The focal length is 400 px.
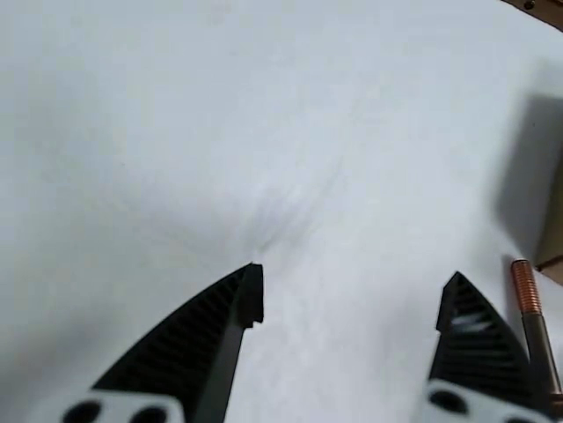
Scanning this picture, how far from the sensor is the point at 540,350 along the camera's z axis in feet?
0.610

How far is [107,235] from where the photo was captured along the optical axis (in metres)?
0.183

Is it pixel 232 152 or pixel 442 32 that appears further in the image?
pixel 442 32

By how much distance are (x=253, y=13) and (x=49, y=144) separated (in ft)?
0.504

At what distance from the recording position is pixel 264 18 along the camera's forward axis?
265 millimetres

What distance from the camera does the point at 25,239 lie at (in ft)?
0.577

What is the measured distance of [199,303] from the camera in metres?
0.108

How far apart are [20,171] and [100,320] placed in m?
0.084

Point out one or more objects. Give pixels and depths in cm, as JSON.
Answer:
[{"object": "copper bolt", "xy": [527, 300], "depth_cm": 19.9}]

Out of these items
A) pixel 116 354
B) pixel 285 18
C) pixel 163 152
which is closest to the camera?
pixel 116 354

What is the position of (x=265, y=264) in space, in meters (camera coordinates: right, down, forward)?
(-0.008, 0.026, 0.190)

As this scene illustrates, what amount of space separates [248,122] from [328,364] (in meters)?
0.134

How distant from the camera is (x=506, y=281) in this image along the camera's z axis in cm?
20.9

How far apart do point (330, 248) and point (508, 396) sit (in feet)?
0.413

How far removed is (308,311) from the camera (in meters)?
0.184

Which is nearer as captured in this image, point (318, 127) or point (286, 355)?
point (286, 355)

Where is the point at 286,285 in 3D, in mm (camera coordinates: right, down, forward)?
(2, 35, 187)

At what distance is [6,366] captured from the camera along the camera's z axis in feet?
0.504
